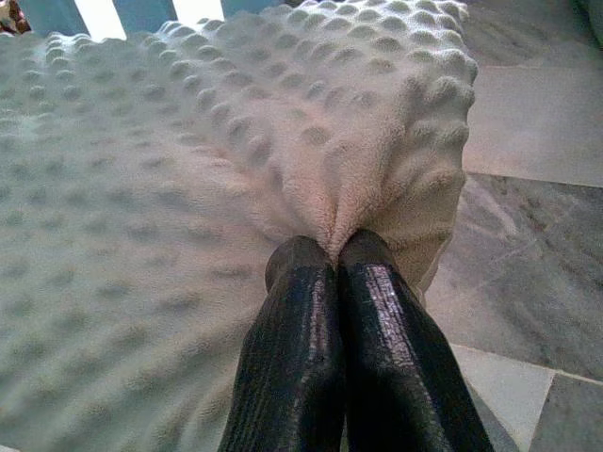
the point at (90, 306) → the point at (78, 100) length (metres) ... 0.13
point-to-point distance the point at (576, 350)–the point at (317, 130) (metres) ... 0.56
measured depth of the point at (90, 306) (metres) ... 0.11
distance camera to the point at (316, 325) (metres) ... 0.06
the point at (576, 350) z-depth (metres) ... 0.51
